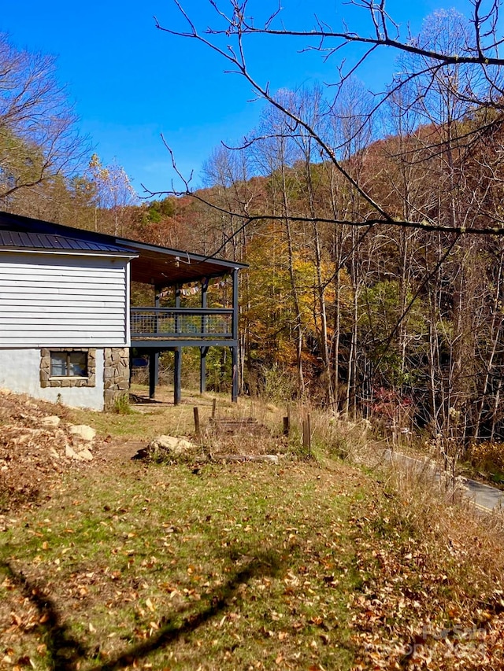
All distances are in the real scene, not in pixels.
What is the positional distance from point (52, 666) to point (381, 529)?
12.3ft

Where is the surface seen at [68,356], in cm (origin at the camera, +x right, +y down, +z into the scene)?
(-466, 54, 1217)

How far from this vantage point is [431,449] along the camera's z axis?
682 cm

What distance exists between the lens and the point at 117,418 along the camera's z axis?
1155 cm

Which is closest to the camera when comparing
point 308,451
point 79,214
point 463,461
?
point 308,451

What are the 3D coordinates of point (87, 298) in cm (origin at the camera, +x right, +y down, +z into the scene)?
(-418, -94, 1217)

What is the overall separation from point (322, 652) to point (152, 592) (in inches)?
56.7

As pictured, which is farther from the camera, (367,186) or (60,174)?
(60,174)

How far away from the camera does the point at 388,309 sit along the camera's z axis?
16.8 metres

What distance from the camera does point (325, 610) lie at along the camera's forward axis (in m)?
3.97

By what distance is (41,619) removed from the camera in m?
3.48

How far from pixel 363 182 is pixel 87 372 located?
11.0 meters

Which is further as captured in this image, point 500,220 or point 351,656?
point 351,656

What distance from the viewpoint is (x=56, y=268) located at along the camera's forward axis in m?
11.8

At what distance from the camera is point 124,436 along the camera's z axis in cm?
974

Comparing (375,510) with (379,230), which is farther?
(379,230)

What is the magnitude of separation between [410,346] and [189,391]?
887cm

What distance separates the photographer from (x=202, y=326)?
16469 millimetres

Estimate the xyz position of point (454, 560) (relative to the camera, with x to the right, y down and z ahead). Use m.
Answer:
(2.04, 2.27, 4.82)

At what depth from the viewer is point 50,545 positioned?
460cm

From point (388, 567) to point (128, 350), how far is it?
1006cm

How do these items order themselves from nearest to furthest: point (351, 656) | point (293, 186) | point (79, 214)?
point (351, 656) < point (293, 186) < point (79, 214)

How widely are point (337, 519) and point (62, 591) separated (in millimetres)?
3243
